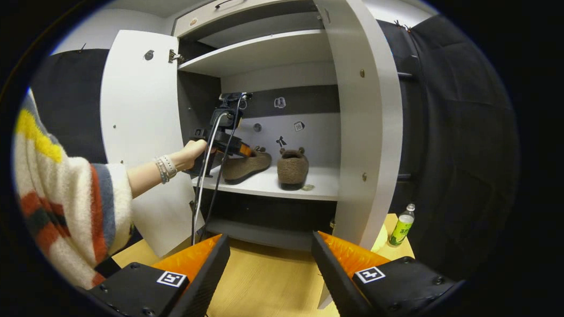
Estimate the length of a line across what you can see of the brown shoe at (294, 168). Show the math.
Actual size ≈ 8.2 cm
Edge pixels: (277, 168), (308, 168)
Apparent size = 308 - 277 = 31 px
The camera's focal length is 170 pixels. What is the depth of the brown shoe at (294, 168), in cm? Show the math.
Distance = focal length * actual size / apparent size = 170 * 8.2 / 31 = 45.0 cm
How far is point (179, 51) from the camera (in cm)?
42.5
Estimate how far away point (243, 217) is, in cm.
62.4
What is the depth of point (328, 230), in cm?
49.1
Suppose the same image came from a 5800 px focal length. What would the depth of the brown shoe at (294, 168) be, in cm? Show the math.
Distance = focal length * actual size / apparent size = 5800 * 8.2 / 31 = 1534.2 cm
